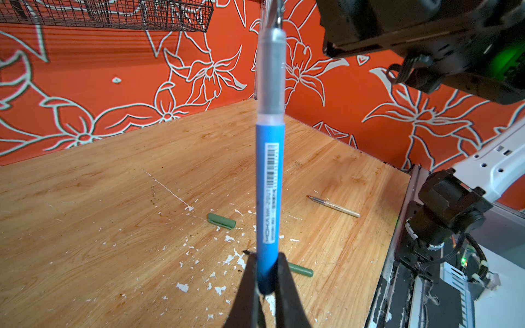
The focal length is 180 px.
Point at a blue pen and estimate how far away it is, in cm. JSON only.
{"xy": [272, 35], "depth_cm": 6.5}
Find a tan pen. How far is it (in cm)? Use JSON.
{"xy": [316, 199], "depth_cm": 44.4}
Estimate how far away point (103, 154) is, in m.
0.48
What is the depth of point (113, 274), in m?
0.28
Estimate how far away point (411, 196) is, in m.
0.50
